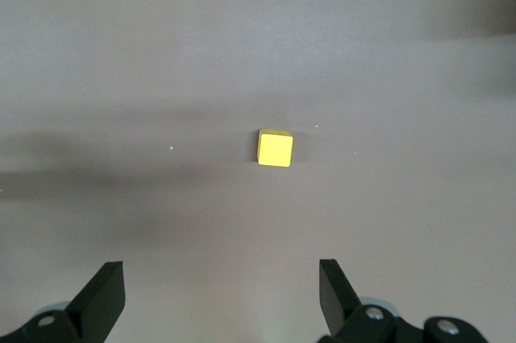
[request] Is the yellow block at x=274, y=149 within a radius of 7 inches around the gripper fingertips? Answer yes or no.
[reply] No
